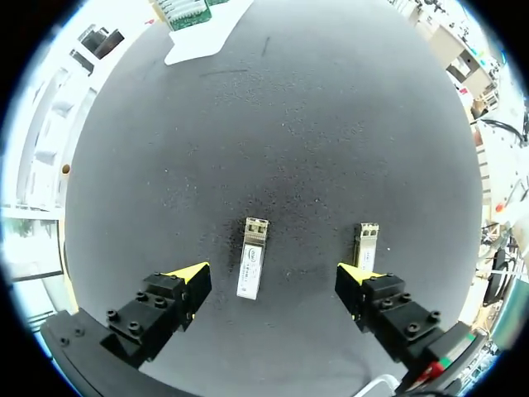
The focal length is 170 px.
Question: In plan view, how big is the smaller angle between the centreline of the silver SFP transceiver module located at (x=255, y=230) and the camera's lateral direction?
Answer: ~80°

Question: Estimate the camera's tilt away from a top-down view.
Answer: ~8°

